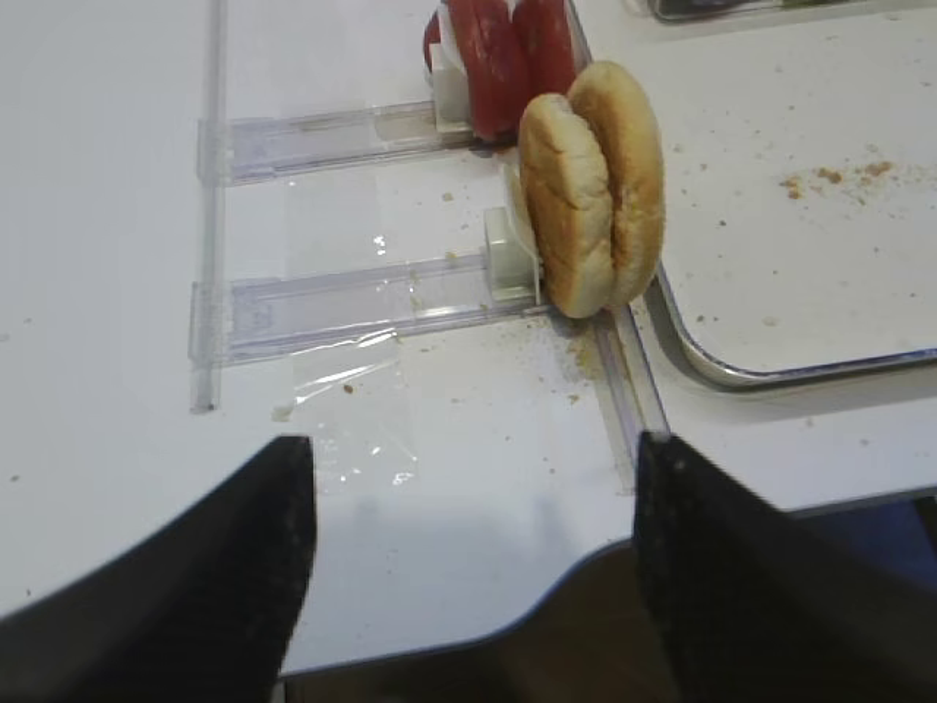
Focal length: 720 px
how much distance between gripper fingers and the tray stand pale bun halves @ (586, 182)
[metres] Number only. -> 0.146
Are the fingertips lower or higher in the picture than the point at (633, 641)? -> higher
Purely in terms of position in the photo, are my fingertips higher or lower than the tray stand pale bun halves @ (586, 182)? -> lower
